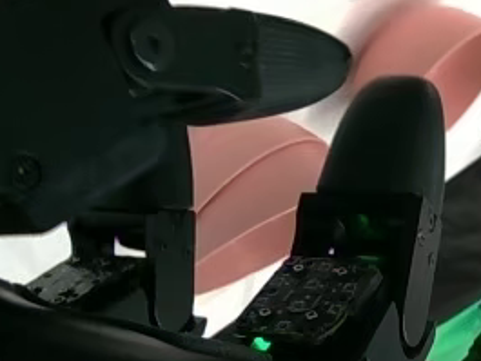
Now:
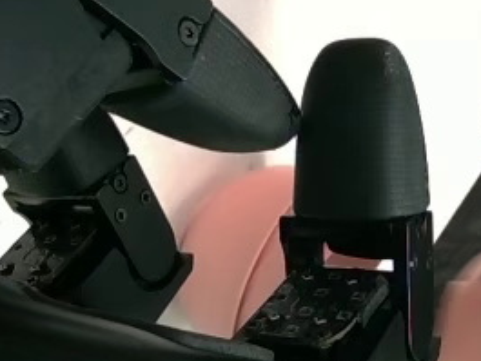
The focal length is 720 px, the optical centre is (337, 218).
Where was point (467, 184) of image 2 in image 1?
[451, 171]
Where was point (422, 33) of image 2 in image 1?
hidden
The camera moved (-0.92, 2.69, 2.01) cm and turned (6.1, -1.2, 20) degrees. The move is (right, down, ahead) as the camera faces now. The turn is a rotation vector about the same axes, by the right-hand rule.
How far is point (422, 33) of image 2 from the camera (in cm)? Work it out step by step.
In image 1: hidden, so can't triangulate
Estimated depth ≈ 55.5 cm
